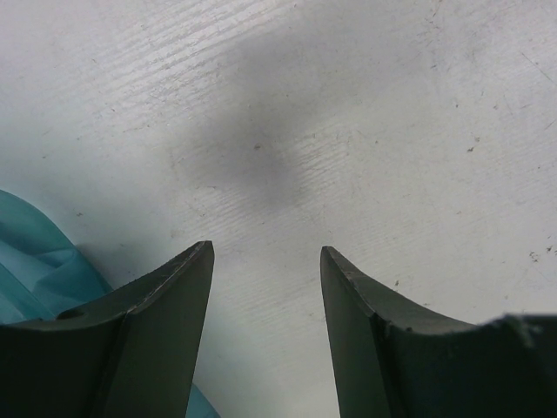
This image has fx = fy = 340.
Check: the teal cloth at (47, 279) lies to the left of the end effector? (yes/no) yes
